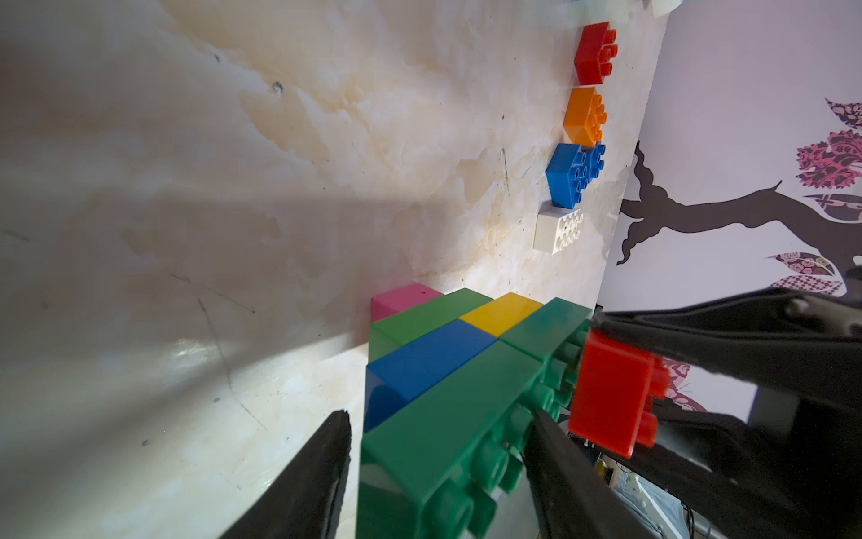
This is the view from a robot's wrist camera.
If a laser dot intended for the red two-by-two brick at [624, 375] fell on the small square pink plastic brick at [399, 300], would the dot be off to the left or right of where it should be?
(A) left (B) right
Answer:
A
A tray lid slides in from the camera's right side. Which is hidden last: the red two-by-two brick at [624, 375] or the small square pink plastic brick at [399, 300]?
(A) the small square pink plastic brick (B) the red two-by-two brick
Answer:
A
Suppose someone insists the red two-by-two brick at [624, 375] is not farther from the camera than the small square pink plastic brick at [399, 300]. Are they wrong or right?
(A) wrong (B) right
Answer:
B
